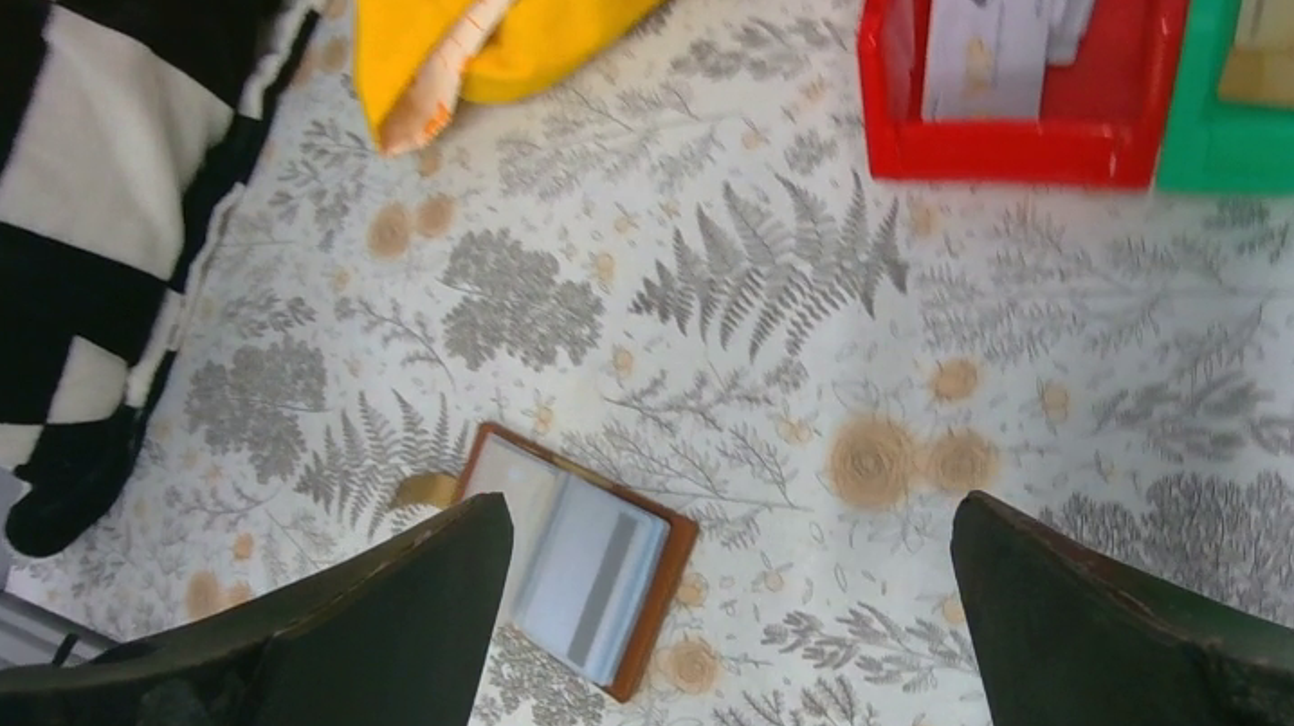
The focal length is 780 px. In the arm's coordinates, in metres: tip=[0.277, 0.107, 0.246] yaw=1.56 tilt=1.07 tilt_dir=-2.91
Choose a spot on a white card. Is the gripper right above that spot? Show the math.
White card: pixel (992, 8)
Going straight down, the gripper lands at: (940, 516)
Error right in the image ≈ 0.037 m
Error up in the image ≈ 0.234 m
Image right, in the arm's axes = (cos(yaw), sin(yaw)) = (cos(1.56), sin(1.56)) = (0.011, 1.000)
Image up, in the arm's axes = (-sin(yaw), cos(yaw)) = (-1.000, 0.011)
Move = error right × image right + error up × image up = 0.037 × (0.011, 1.000) + 0.234 × (-1.000, 0.011) = (-0.234, 0.040) m
Target = tip + move = (0.277, 0.107) + (-0.234, 0.040) = (0.043, 0.147) m
Distance to move = √((-0.234)² + 0.040²) = 0.237 m
Lined up (within 0.02 m)? 0.237 ≥ 0.02, so no
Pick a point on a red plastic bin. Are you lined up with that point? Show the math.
Red plastic bin: pixel (1087, 146)
Going straight down, the gripper lands at: (940, 516)
Error right in the image ≈ 0.072 m
Error up in the image ≈ 0.148 m
Image right, in the arm's axes = (cos(yaw), sin(yaw)) = (cos(1.56), sin(1.56)) = (0.011, 1.000)
Image up, in the arm's axes = (-sin(yaw), cos(yaw)) = (-1.000, 0.011)
Move = error right × image right + error up × image up = 0.072 × (0.011, 1.000) + 0.148 × (-1.000, 0.011) = (-0.147, 0.074) m
Target = tip + move = (0.277, 0.107) + (-0.147, 0.074) = (0.130, 0.181) m
Distance to move = √((-0.147)² + 0.074²) = 0.165 m
Lined up (within 0.02 m)? 0.165 ≥ 0.02, so no
